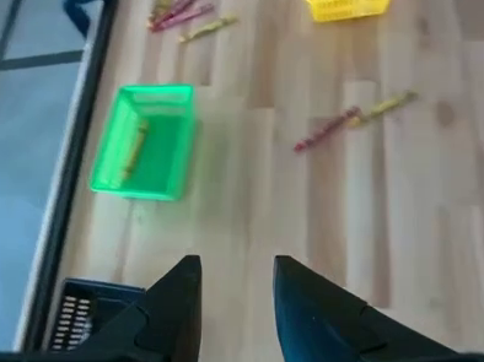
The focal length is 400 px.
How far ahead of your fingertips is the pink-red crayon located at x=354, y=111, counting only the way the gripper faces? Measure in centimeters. about 40.0 centimeters
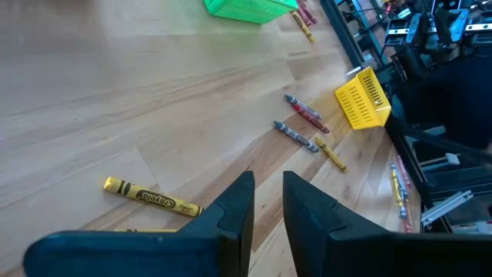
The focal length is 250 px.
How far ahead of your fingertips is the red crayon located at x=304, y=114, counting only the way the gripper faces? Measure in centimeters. about 27.9 centimeters
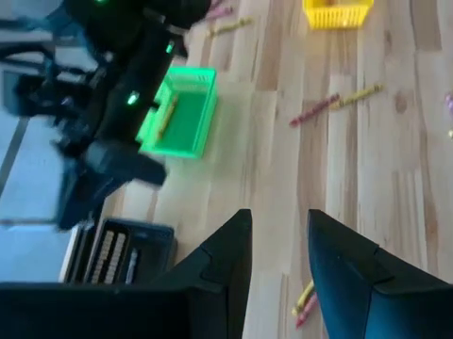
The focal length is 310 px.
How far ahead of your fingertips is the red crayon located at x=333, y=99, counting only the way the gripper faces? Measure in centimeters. about 41.3 centimeters
